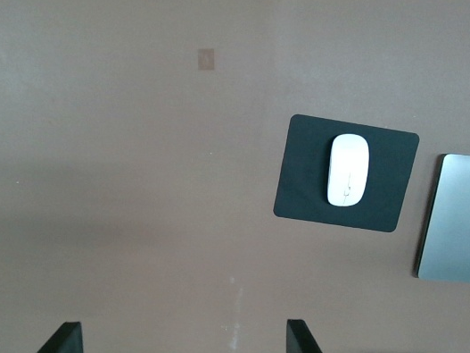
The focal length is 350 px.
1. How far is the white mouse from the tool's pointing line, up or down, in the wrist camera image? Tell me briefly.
The white mouse is 9.8 centimeters up.
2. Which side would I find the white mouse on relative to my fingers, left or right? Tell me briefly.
My answer: right.
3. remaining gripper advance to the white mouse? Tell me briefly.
36.7 centimeters.
